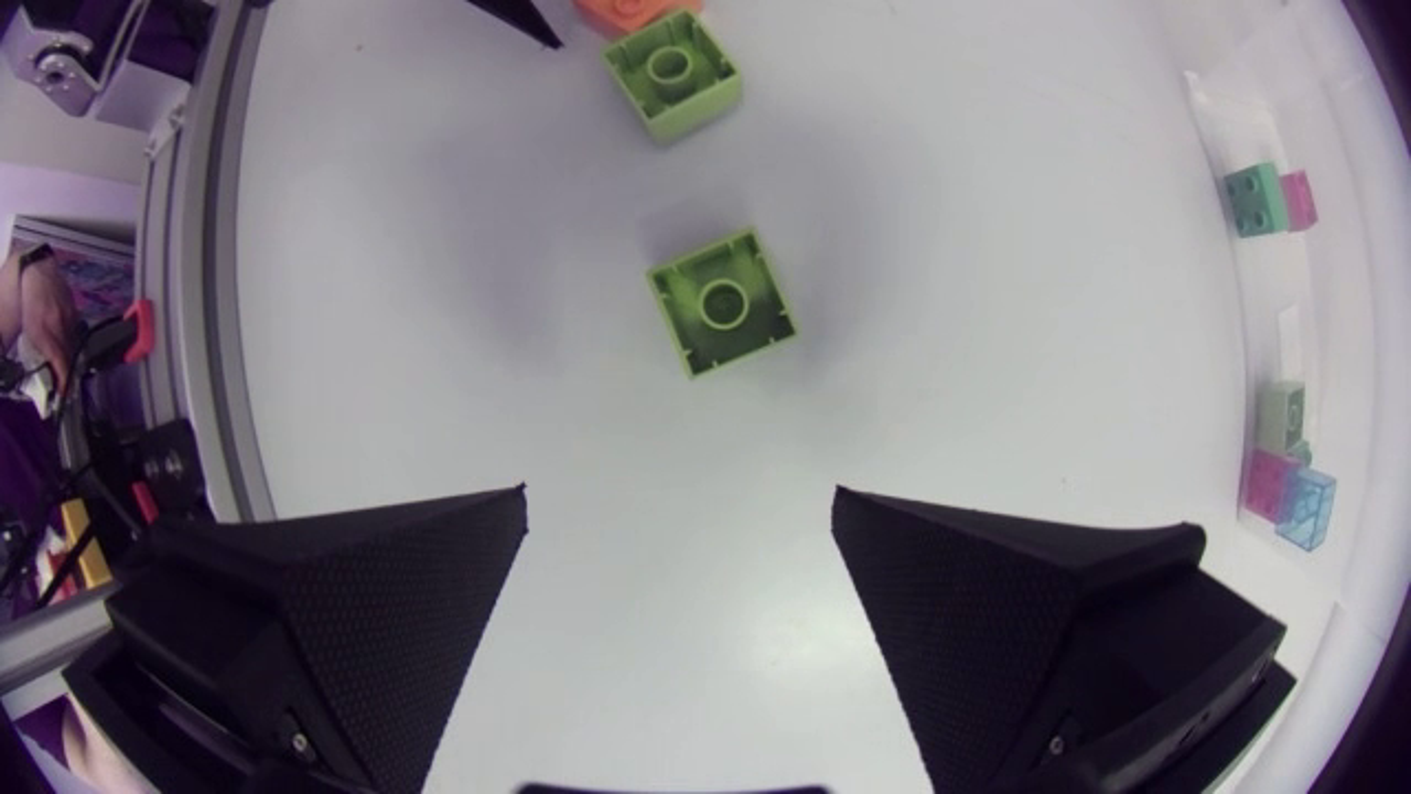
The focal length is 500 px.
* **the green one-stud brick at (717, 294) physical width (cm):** 3.1
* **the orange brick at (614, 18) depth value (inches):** 5.1
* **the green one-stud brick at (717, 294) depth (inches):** 5.3
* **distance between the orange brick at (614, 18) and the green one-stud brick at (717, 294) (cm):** 9.6
